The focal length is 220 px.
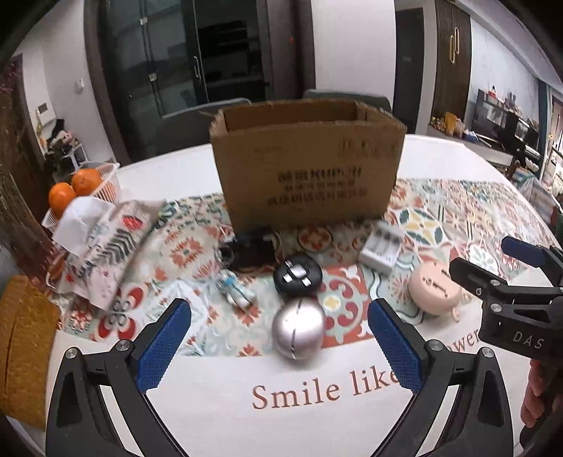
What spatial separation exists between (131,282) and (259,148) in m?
0.26

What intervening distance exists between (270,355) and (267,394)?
41mm

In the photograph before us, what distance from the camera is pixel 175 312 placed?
0.09 m

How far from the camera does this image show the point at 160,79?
1027 millimetres

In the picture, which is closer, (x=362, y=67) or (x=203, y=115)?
(x=203, y=115)

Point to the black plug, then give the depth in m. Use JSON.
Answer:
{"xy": [298, 278], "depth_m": 0.221}

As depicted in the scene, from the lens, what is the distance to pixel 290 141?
0.21m

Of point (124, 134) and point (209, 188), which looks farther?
point (124, 134)

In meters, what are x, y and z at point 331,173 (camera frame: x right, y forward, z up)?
(0.062, 0.242, 0.078)

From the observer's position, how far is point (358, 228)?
301mm

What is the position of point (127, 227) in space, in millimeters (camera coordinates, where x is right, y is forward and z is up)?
(-233, 274, 18)

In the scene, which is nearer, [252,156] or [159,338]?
[159,338]

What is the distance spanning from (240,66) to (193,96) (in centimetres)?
76.2

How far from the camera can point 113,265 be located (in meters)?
0.24

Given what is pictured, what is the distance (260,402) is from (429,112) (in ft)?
10.12

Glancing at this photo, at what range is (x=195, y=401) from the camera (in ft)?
0.51

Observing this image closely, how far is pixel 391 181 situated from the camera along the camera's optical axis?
260mm

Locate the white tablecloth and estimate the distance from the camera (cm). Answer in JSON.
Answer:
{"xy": [211, 404], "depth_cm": 15.4}

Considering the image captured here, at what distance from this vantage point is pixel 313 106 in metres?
0.30
